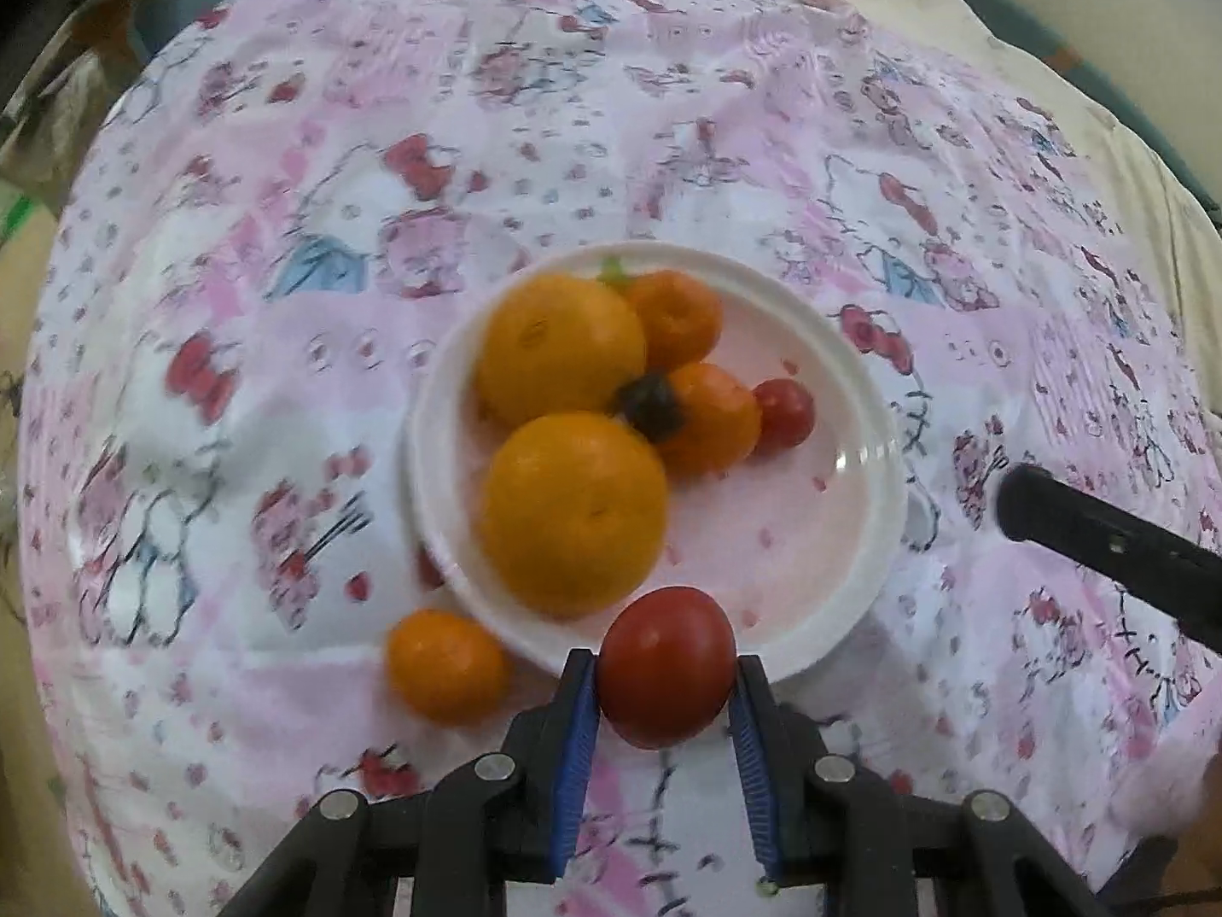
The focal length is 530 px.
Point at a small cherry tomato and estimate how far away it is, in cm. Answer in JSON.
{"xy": [783, 413], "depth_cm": 20.9}
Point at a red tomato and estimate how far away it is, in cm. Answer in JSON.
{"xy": [666, 674], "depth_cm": 10.5}
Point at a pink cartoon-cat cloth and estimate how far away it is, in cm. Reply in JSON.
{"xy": [231, 346], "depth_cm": 15.9}
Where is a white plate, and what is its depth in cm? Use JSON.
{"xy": [864, 535], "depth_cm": 20.6}
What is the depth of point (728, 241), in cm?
24.8
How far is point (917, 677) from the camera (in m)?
0.199
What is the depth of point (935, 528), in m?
0.228
